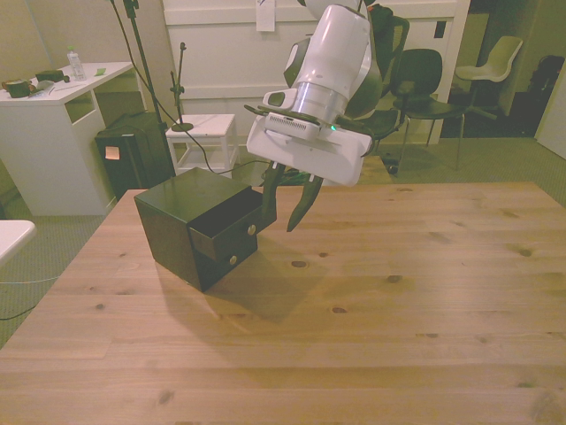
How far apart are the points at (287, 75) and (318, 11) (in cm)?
21.5
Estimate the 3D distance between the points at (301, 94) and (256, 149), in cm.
11.8
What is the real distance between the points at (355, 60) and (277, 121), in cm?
14.8
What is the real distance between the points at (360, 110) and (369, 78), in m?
0.055
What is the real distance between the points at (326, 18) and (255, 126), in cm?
19.4
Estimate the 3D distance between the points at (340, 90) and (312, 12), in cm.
31.5
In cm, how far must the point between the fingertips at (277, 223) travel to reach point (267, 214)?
2.6
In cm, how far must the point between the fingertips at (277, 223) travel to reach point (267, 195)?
5.0
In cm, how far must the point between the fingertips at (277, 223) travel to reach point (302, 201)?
6.2
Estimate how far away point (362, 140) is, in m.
0.510
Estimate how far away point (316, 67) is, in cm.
51.4
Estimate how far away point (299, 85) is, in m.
0.528
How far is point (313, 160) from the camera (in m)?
0.530
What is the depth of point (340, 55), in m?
0.501
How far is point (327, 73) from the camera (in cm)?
50.7
